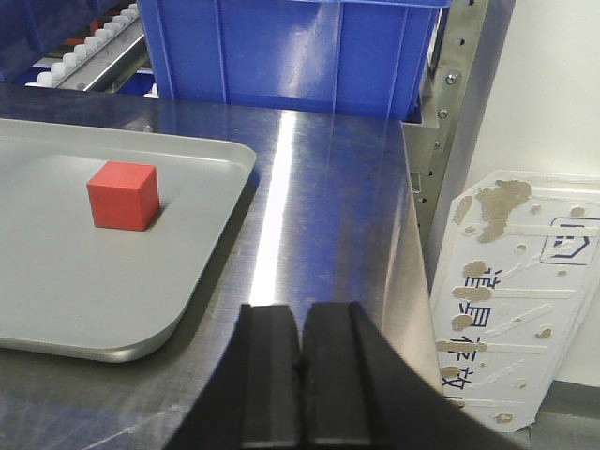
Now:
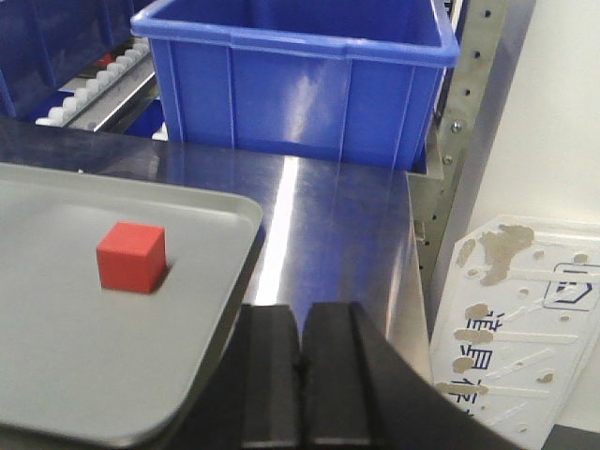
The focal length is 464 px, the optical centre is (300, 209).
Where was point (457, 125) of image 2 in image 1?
[451, 76]
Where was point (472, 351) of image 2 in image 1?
[471, 308]
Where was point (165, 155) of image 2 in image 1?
[156, 110]
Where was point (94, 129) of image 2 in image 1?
[83, 89]
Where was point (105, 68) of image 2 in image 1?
[93, 34]
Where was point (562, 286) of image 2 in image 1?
[560, 240]
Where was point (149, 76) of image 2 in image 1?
[138, 38]
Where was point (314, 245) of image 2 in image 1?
[308, 187]
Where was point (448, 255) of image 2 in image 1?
[445, 212]
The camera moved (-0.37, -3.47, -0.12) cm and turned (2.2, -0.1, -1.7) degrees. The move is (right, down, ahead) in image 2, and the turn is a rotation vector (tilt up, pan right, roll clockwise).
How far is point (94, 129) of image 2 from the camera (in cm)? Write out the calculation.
Match in image 1: (83, 89)
Lens distortion: small
Without the rotation = (83, 89) rotated by (-2.2, 0.1, 1.7) degrees = (89, 102)
Disparity in y = 102 - 129 = -27 px
Pixels from centre = 102 - 209 = -107 px
Depth = (focal length * move down - pixels from centre * move ahead) / disparity = (464 * (-3.47) - (-107) * (-0.12)) / (-27) = (-1610.08 - 12.84) / (-27) = -1622.92 / (-27) = 60.1 cm
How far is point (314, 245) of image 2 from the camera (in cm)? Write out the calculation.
Match in image 1: (308, 187)
Lens distortion: small
Without the rotation = (308, 187) rotated by (-2.2, 0.1, 1.7) degrees = (309, 205)
Disparity in y = 205 - 245 = -40 px
Pixels from centre = 205 - 209 = -4 px
Depth = (focal length * move down - pixels from centre * move ahead) / disparity = (464 * (-3.47) - (-4) * (-0.12)) / (-40) = (-1610.08 - 0.48) / (-40) = -1610.56 / (-40) = 40.3 cm
